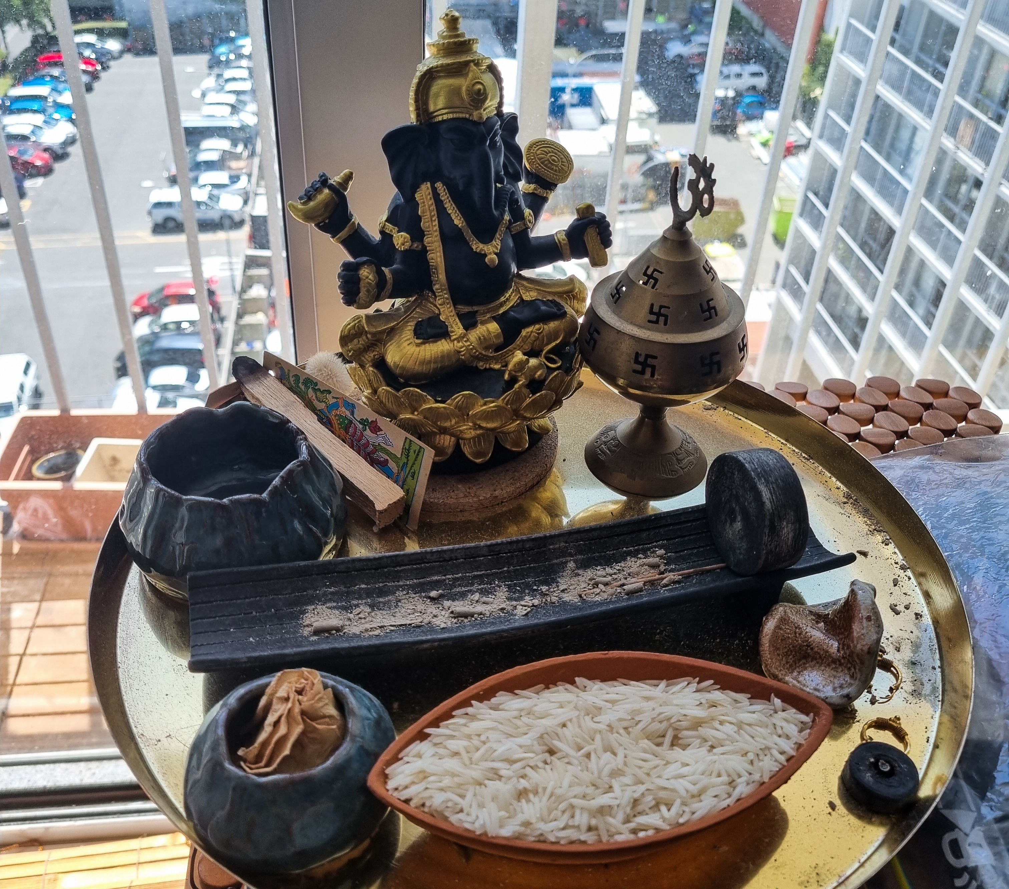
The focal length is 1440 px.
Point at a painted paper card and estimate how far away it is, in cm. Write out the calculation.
Position in the image: (363, 433)
Edge pixels: (266, 352), (426, 488)
Size in pixels = sqrt((426 - 266)^2 + (488 - 352)^2) = 210 px
Physical size: about 7.4 cm
Distance from the camera = focal length * physical size / size in pixels = 1440 * 7.4 / 210 = 50.7 cm
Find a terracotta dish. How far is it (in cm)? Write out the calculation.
Position in the image: (598, 671)
Edge pixels: (372, 788), (824, 703)
Size in pixels = sqrt((824 - 372)^2 + (788 - 703)^2) = 460 px
Physical size: about 13.6 cm
Distance from the camera = focal length * physical size / size in pixels = 1440 * 13.6 / 460 = 42.6 cm
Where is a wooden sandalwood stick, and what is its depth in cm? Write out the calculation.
Position in the image: (328, 443)
Edge pixels: (235, 358), (396, 516)
Size in pixels = sqrt((396 - 235)^2 + (516 - 358)^2) = 226 px
Physical size: about 8.1 cm
Distance from the camera = focal length * physical size / size in pixels = 1440 * 8.1 / 226 = 51.6 cm
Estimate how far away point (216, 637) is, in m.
0.440
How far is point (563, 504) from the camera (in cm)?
52.8
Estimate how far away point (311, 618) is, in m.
0.449
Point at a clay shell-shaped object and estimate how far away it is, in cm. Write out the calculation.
Position in the image: (825, 646)
Edge pixels: (761, 664), (882, 628)
Size in pixels = sqrt((882 - 761)^2 + (664 - 628)^2) = 126 px
Physical size: about 4.0 cm
Distance from the camera = focal length * physical size / size in pixels = 1440 * 4.0 / 126 = 45.7 cm
